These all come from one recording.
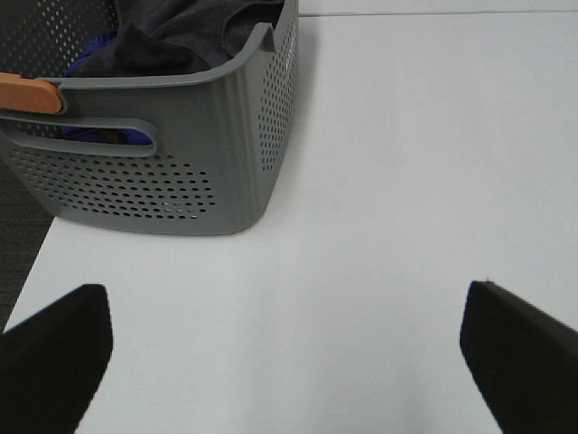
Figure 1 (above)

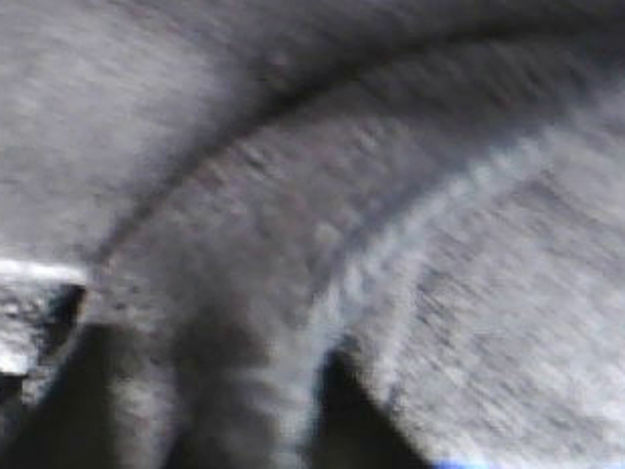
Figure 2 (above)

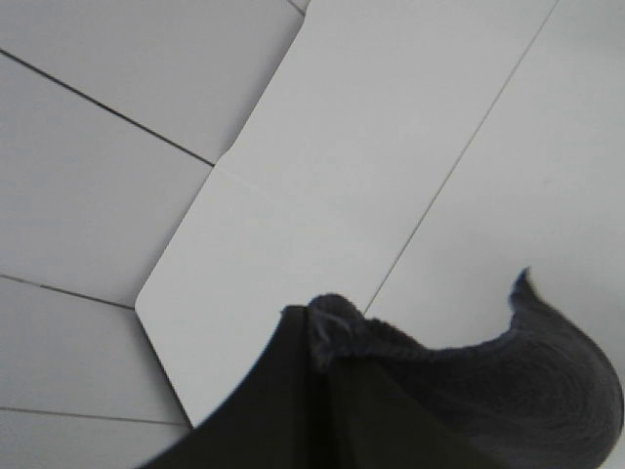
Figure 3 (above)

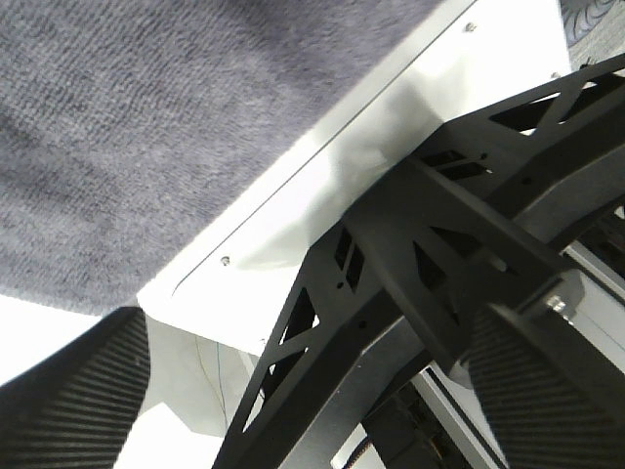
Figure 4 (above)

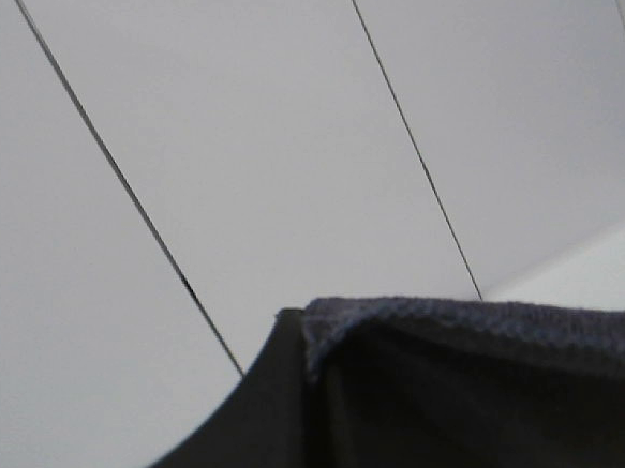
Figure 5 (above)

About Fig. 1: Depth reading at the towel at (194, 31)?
About 49.9 centimeters
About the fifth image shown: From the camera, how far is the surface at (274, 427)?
About 7.3 centimeters
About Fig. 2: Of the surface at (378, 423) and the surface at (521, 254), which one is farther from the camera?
The surface at (521, 254)
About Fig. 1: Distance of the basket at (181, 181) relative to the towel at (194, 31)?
About 21.8 centimeters
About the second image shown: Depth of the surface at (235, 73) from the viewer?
About 10.2 centimeters
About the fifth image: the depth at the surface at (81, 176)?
About 66.3 centimeters
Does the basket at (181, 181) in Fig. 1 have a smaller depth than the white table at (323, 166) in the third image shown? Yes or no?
Yes
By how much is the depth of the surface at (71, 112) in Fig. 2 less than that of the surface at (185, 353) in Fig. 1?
25.4 centimeters
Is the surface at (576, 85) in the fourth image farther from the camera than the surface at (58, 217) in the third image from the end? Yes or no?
No
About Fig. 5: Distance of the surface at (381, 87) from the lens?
About 75.7 centimeters
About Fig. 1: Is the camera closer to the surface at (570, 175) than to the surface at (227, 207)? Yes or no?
No
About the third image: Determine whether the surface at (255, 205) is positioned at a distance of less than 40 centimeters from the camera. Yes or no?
No
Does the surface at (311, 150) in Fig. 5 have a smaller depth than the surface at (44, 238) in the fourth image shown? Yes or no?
No
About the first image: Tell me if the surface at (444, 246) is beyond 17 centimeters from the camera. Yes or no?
Yes
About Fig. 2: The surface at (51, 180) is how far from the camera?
About 11.5 centimeters
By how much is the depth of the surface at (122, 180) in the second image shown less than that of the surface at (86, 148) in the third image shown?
81.6 centimeters
